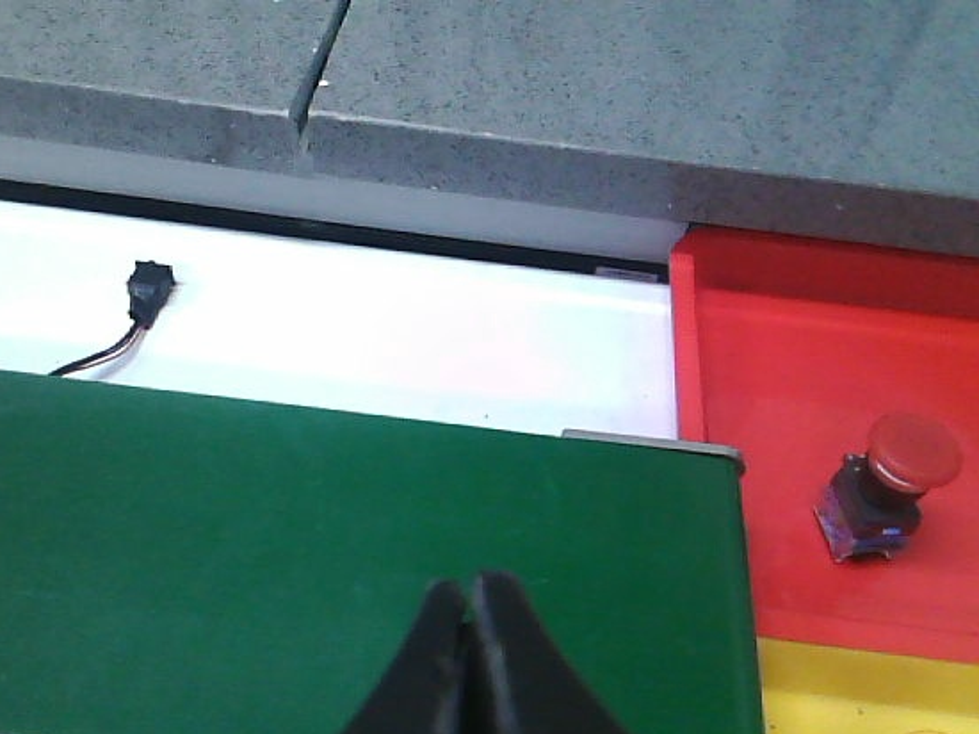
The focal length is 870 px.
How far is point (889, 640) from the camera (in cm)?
36.9
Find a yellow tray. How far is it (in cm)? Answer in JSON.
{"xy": [837, 704], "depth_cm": 38.2}
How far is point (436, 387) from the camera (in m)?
0.476
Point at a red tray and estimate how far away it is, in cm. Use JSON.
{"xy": [807, 339], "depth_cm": 51.4}
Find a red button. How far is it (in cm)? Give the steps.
Position in the image: (914, 453)
Opposite edges: (914, 415), (914, 492)
Span in the image = 492 - 415 = 77 px
True span ≈ 3.5 cm
Distance = focal length * true span / span in the image = 870 * 3.5 / 77 = 39.5 cm
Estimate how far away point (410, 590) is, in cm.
33.1
